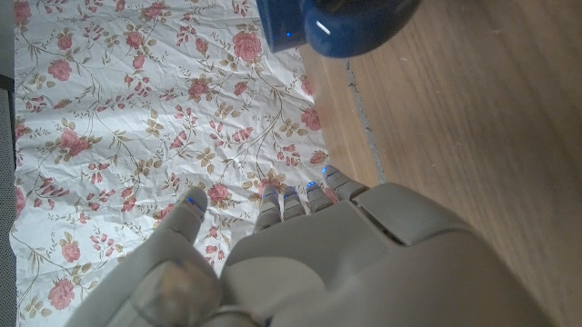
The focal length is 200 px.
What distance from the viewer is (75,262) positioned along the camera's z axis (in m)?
0.48

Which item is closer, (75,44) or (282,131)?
(282,131)

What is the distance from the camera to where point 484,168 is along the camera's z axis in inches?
4.79

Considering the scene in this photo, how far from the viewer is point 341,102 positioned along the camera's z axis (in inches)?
13.16

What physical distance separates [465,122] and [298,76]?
0.49 meters

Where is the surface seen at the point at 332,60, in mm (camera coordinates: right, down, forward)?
(75, -161, 331)

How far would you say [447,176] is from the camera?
15.1 cm

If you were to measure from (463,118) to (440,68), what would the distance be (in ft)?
0.11

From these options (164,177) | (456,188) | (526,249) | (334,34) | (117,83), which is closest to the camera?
(334,34)

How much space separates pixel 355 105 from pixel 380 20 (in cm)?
21.3

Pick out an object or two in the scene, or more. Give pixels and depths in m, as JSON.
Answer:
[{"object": "mug", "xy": [350, 22], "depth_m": 0.079}]

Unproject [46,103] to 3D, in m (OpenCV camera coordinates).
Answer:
(-0.686, -0.172, 0.584)

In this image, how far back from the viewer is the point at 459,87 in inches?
4.90

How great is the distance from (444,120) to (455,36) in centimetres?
4.7

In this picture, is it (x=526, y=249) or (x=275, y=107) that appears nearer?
(x=526, y=249)

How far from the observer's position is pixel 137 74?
585 mm

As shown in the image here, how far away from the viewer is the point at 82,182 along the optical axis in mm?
521

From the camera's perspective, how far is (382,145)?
0.780ft
